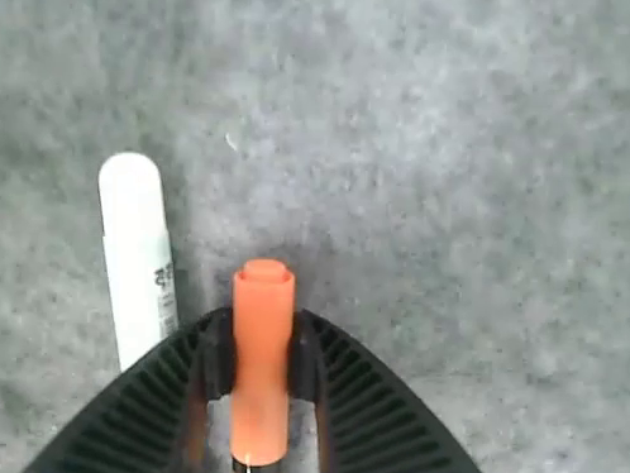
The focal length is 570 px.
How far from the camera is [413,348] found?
0.136 meters

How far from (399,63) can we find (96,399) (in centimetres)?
8.9

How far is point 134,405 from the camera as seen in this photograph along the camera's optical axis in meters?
0.096

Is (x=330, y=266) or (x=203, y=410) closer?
(x=203, y=410)

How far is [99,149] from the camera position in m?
0.124

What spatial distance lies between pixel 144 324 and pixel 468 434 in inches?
3.24

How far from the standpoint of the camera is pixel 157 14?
120 millimetres

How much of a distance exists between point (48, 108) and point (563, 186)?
0.376 ft

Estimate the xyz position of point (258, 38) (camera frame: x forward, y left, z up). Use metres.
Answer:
(0.122, 0.012, 0.042)

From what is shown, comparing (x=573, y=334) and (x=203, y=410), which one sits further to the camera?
(x=573, y=334)

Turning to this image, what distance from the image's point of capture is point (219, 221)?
0.422 feet

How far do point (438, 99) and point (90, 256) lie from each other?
85mm

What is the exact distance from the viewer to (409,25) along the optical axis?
0.401ft

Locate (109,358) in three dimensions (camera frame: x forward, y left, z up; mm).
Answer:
(134, 48, -29)

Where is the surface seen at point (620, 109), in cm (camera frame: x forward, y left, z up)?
(12.7, -6.7, 2.8)

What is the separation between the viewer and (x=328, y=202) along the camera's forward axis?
0.423ft

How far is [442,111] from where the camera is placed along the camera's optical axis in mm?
126

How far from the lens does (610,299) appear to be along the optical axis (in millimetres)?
135

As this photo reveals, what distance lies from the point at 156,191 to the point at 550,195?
0.088 metres

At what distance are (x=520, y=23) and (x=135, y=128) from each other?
3.37 inches
